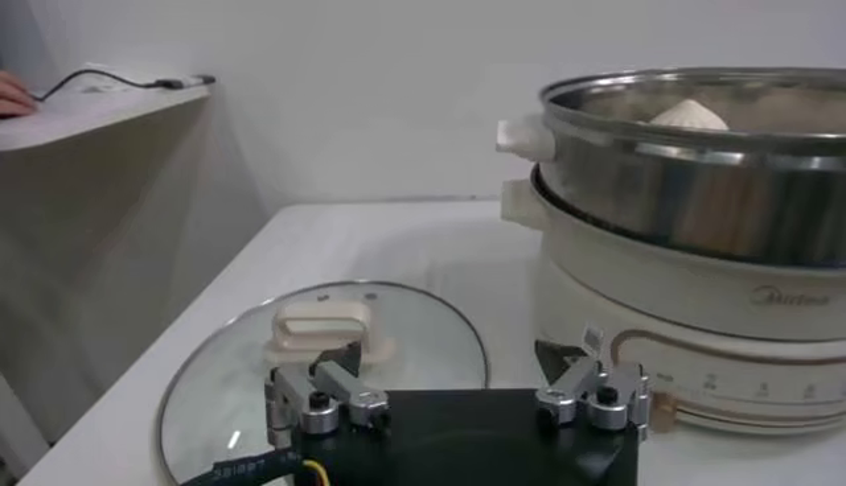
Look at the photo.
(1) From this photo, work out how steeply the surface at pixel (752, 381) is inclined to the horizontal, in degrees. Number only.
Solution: 87
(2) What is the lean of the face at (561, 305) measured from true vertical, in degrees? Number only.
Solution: 1
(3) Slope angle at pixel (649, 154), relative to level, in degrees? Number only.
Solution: 87
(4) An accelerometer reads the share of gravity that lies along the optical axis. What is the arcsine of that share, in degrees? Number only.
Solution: 28
